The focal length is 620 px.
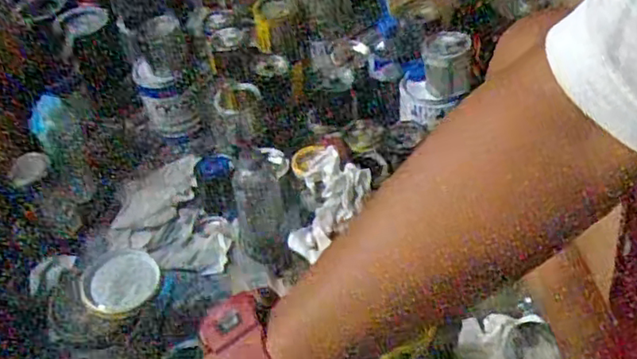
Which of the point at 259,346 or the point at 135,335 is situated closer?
the point at 259,346

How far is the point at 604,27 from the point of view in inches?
10.92

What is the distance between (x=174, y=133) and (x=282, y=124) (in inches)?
8.19

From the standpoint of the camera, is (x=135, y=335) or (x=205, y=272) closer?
(x=135, y=335)

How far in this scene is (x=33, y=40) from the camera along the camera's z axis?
102.1 centimetres

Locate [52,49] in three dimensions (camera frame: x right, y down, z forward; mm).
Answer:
(-447, -218, 1038)

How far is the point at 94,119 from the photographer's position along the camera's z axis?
1.042 metres

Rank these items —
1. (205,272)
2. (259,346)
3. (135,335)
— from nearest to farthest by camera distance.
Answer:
(259,346) < (135,335) < (205,272)

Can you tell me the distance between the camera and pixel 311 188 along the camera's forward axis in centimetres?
94.0

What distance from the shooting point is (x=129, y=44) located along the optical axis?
40.92 inches

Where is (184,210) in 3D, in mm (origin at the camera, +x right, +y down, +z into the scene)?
(-214, 50, 988)

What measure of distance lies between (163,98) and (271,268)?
37.6 centimetres

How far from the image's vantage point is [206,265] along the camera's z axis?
0.899 m

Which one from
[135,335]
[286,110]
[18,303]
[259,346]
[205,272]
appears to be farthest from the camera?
[286,110]

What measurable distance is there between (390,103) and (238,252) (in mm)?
361

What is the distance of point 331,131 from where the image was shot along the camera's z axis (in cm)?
103.6

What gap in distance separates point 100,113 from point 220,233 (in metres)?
0.311

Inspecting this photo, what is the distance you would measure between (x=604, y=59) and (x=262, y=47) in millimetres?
923

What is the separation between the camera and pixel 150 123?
42.30 inches

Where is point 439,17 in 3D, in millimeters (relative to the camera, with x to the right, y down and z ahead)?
(198, -265, 1009)

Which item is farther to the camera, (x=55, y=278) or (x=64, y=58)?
(x=64, y=58)

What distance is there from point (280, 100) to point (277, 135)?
57 mm

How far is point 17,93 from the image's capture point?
0.961 m
